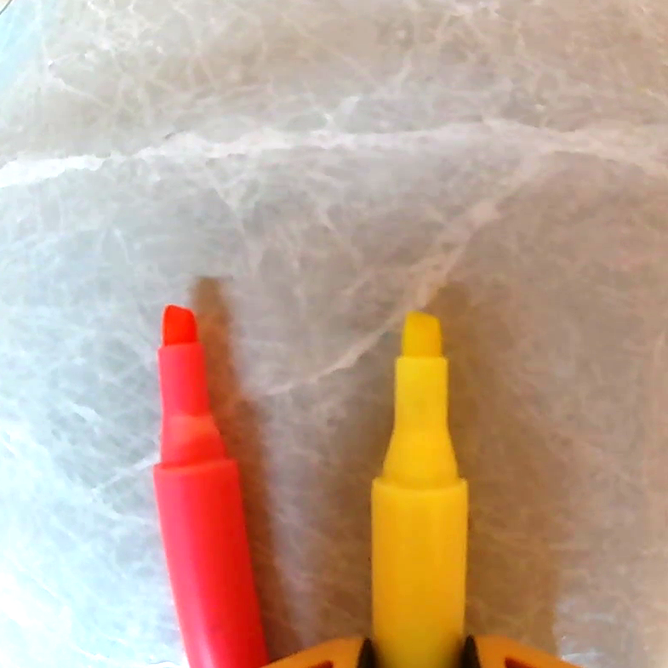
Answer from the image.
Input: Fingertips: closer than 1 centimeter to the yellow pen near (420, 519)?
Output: no
